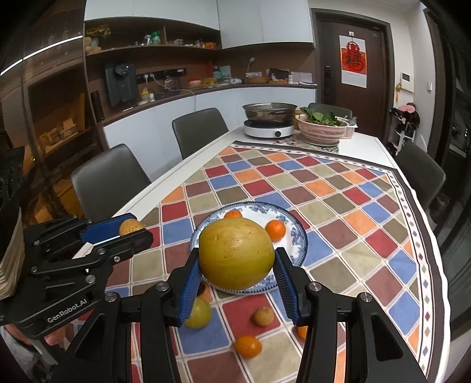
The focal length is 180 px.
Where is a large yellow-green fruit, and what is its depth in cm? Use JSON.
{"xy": [236, 249], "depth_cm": 9.8}
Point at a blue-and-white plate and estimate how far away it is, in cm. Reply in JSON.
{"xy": [260, 213], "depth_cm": 39.0}
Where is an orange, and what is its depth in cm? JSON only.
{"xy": [247, 346], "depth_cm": 17.1}
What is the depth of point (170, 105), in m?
1.090
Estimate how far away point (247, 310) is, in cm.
23.3
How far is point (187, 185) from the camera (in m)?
0.530
